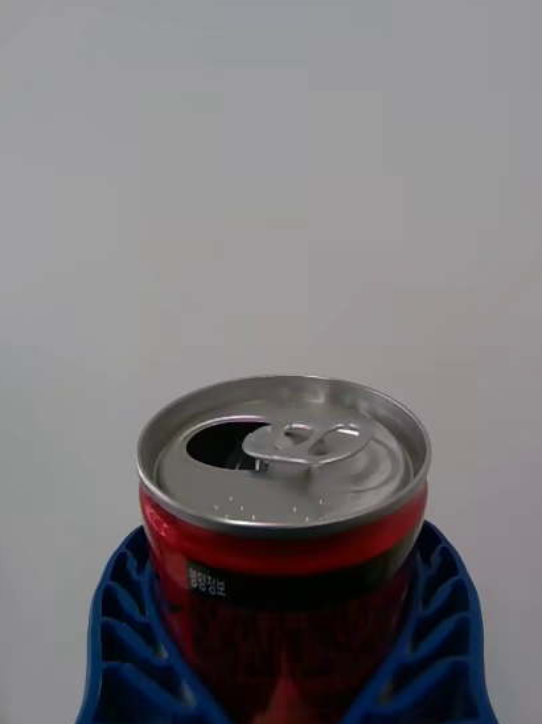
[request] I need to know which is nearer the camera, pixel [36, 448] or pixel [118, 355].
[reply] That's pixel [118, 355].
[request] Give an estimate of the distance between pixel [105, 438] and pixel [36, 448]. Give it in centimeters. No need to be exact.
[reply] 10 centimetres or so.
[request] Is pixel [105, 438] further back in the scene than pixel [4, 557]? Answer yes or no.
[reply] no
